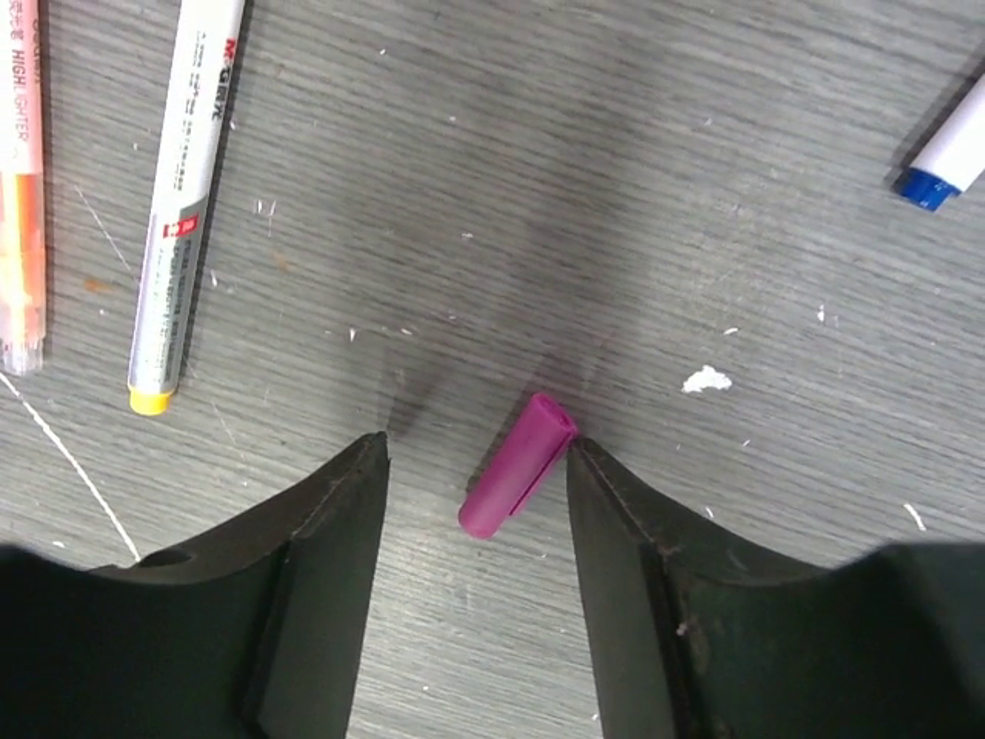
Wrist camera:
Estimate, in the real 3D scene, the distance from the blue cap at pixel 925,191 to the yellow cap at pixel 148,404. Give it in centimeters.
17.2 cm
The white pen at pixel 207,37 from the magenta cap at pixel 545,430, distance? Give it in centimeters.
10.4 cm
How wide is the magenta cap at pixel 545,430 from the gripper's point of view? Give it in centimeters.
1.3 cm
